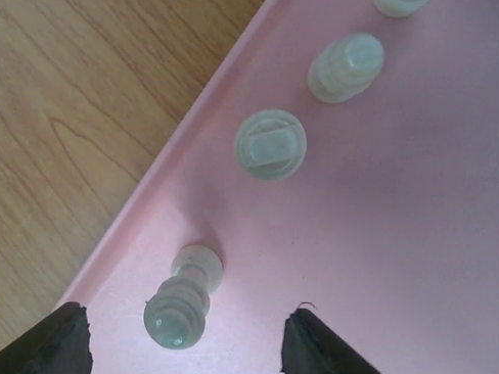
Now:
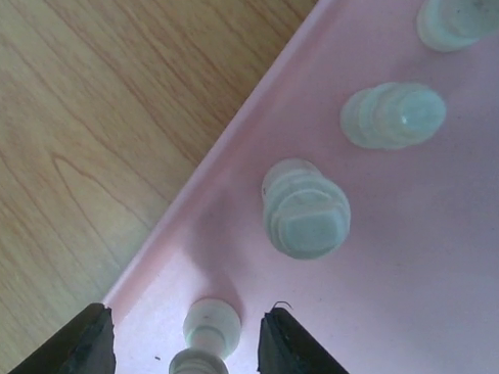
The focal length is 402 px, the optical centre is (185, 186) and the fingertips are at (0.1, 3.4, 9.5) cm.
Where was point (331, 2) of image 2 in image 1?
out of view
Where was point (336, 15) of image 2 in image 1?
out of view
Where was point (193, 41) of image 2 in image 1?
[178, 12]
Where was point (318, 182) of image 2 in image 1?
[279, 114]
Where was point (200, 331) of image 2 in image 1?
[186, 268]
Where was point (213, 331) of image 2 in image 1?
[196, 268]
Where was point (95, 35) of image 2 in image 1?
[89, 8]
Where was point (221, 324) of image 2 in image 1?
[204, 264]
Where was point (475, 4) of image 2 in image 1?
out of view
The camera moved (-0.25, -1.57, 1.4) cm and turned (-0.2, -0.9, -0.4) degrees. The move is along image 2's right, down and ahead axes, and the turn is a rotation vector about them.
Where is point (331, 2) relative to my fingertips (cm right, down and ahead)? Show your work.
Match in image 1: out of view, so can't triangulate
Depth by eye: about 10.5 cm
Right of the camera = (x - centre x) * depth / focal length = (331 - 185) * 10.5 / 402 = 3.8 cm
Down from the camera = (y - centre y) * depth / focal length = (2 - 186) * 10.5 / 402 = -4.8 cm
Offset = (right, down, depth) - fingertips = (3.8, -4.8, 10.5) - (0.1, 3.4, 9.5) = (3.7, -8.2, 1.0) cm
If I closed now, would that point be between the fingertips? no
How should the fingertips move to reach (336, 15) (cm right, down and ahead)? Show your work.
Match in image 1: out of view, so can't triangulate
Depth by eye: about 10.7 cm
Right of the camera = (x - centre x) * depth / focal length = (336 - 185) * 10.7 / 402 = 4.0 cm
Down from the camera = (y - centre y) * depth / focal length = (15 - 186) * 10.7 / 402 = -4.6 cm
Offset = (right, down, depth) - fingertips = (4.0, -4.6, 10.7) - (0.1, 3.4, 9.5) = (3.9, -8.0, 1.2) cm
If I closed now, would that point be between the fingertips? no
